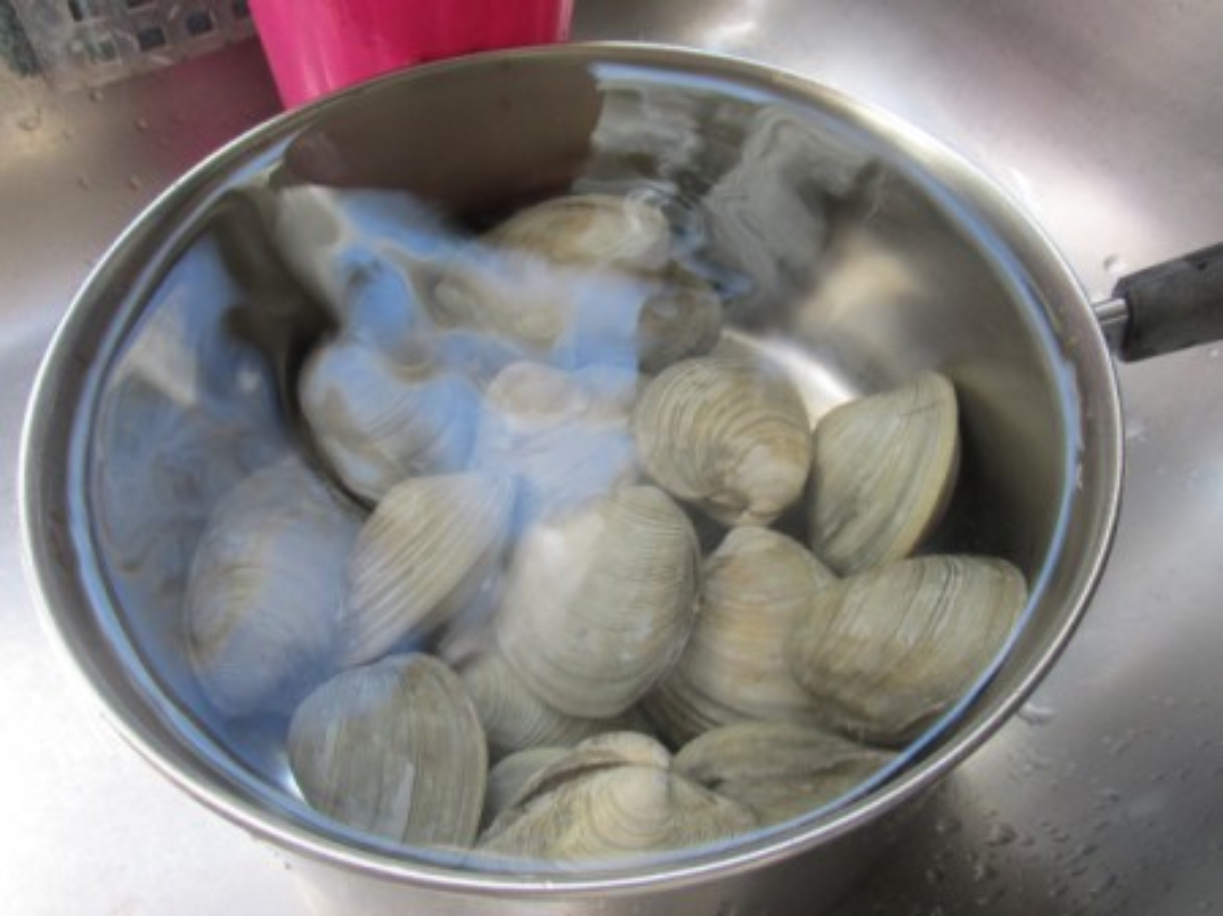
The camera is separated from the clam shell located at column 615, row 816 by 37.9cm.
